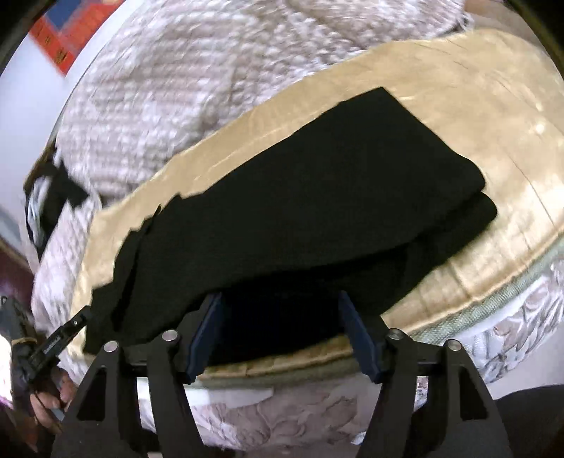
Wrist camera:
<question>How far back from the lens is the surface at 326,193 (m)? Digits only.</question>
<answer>0.148</answer>
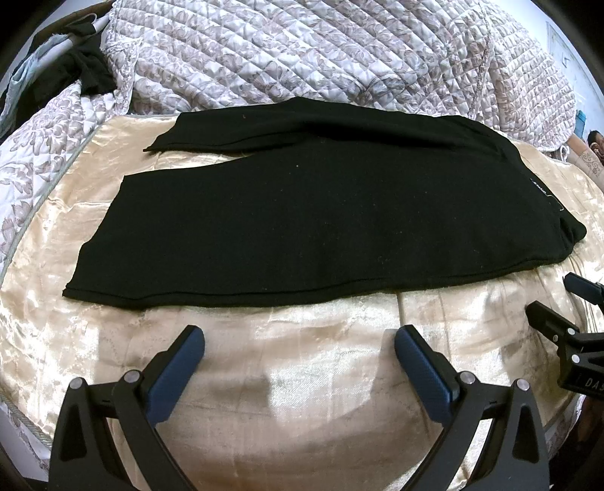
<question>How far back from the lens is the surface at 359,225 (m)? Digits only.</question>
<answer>0.139</answer>
